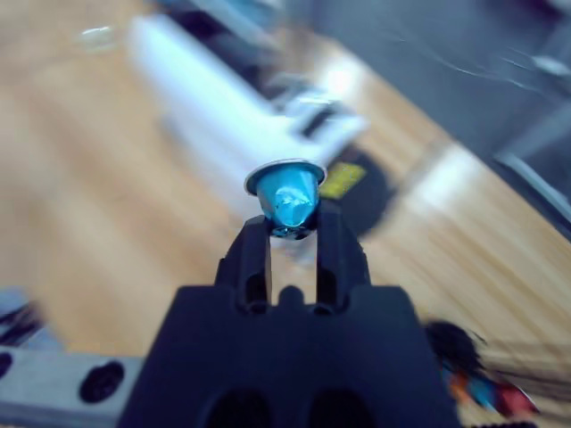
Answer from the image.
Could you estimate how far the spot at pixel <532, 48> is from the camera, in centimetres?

203.4 cm from the camera.

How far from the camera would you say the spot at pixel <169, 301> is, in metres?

That's 0.347 m.

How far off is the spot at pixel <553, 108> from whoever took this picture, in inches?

Estimated at 71.6 in.

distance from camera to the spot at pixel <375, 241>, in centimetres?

I'd say 42.3 cm.

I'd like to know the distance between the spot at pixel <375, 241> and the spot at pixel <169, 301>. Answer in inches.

I get 12.3 in.

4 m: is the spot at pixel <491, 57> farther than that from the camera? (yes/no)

No.

